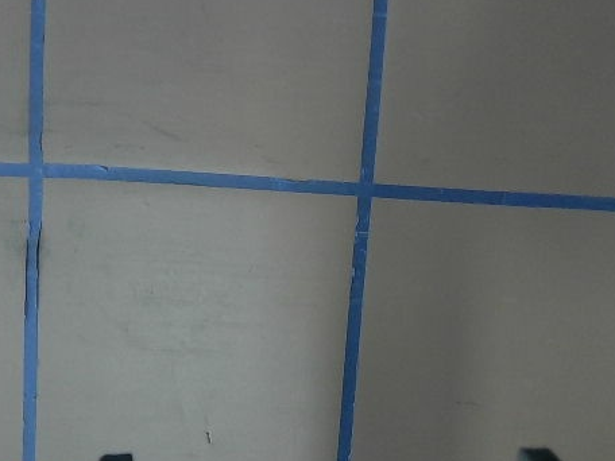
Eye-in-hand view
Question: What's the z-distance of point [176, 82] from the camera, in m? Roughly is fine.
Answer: Maybe 0.44 m.

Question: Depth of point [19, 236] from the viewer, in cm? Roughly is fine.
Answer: Around 45 cm.

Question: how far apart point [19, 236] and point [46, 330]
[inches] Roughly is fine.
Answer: The distance is about 3 in.

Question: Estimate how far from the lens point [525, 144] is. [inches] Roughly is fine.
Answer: 18 in, roughly.

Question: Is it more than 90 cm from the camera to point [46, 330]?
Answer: nope

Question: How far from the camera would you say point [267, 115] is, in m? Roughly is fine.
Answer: The depth is 0.44 m.

